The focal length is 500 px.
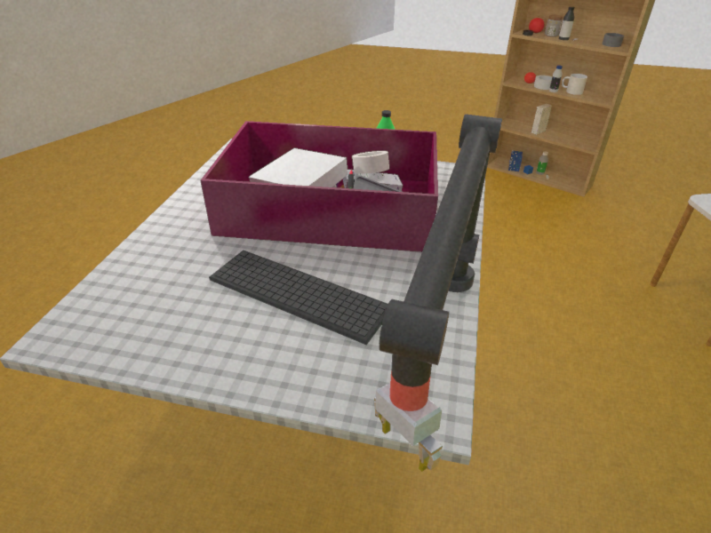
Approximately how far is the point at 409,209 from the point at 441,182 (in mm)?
429

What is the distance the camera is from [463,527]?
143.3cm

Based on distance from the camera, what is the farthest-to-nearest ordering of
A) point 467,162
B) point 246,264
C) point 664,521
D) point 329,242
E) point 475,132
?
1. point 664,521
2. point 329,242
3. point 246,264
4. point 475,132
5. point 467,162

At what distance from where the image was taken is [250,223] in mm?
1329

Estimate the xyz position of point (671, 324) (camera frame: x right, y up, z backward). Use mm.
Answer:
(1331, -245, -2103)

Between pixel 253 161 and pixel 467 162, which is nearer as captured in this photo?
pixel 467 162

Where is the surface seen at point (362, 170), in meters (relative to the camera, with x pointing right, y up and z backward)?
(0.020, 0.283, -1.465)

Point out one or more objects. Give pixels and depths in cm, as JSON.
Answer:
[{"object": "box", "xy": [303, 170], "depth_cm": 140.8}, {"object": "keyboard", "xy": [303, 296], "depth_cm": 115.0}]

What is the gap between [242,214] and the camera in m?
1.315

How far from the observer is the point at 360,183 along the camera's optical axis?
1.421 meters

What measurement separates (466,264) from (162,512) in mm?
1133

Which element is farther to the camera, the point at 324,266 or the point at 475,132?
the point at 324,266

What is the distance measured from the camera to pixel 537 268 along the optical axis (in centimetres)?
239.9

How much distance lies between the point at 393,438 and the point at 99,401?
52.12 inches

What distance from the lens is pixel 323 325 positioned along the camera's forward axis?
108.7 centimetres

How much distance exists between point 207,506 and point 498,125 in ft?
4.307

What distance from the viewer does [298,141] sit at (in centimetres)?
159.3

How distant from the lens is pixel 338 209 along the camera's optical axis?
1.271m
